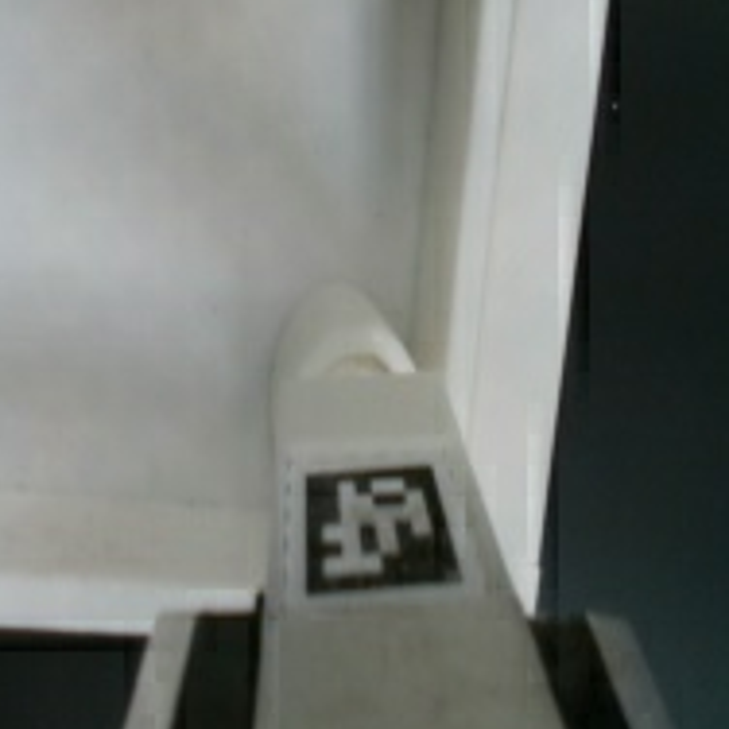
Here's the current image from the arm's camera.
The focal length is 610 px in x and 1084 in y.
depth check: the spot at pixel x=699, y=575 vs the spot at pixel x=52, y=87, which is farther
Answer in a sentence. I'd go with the spot at pixel x=699, y=575.
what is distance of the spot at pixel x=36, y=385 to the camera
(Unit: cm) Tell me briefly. Somewhere near 14.0 centimeters.
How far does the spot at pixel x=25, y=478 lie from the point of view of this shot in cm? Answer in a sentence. I'd estimate 14.3 centimeters.
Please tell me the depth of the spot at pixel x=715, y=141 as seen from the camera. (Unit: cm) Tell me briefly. Looks like 17.1 centimeters.
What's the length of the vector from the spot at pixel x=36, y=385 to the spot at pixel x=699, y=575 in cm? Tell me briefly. 18.9 centimeters
